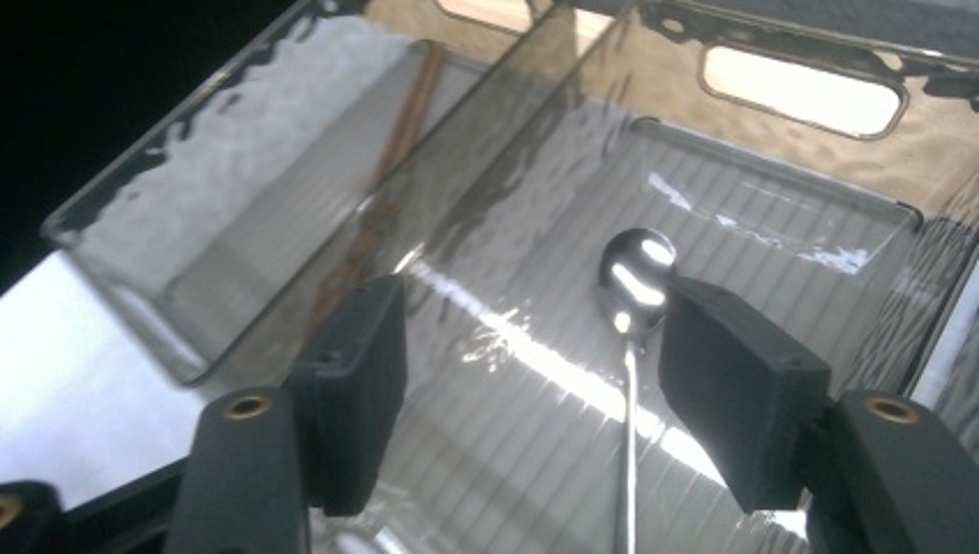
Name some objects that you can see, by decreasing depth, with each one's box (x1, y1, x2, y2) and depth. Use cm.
1. clear plastic basket: [141, 2, 979, 552], 23.1 cm
2. silver metal spoon: [598, 229, 677, 554], 22.3 cm
3. brown wooden chopsticks: [307, 42, 446, 337], 21.6 cm

